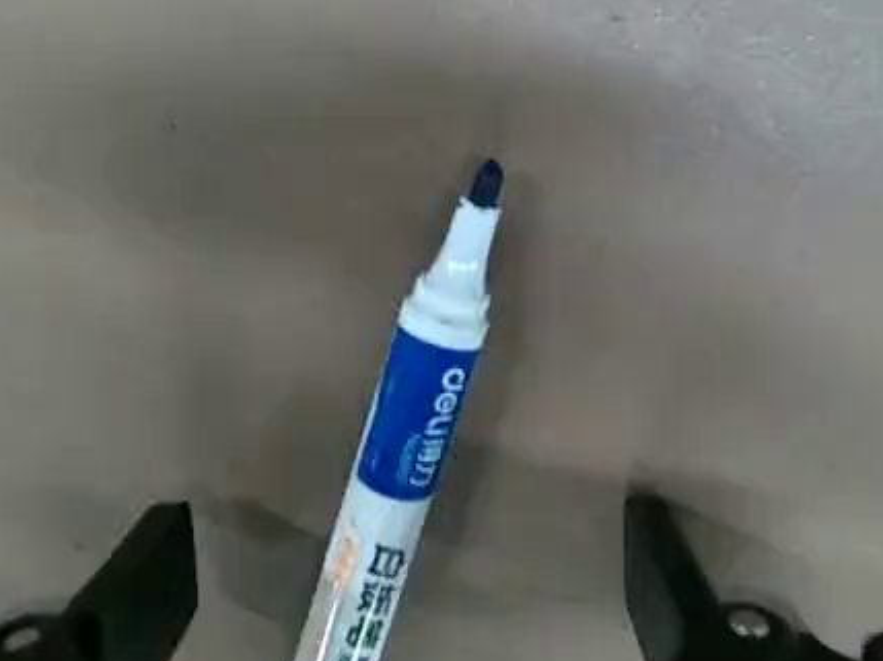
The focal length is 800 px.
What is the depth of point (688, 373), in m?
0.137
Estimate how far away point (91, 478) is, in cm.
15.3
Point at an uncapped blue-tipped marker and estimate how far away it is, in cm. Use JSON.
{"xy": [418, 394], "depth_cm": 13.2}
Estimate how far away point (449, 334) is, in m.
0.132
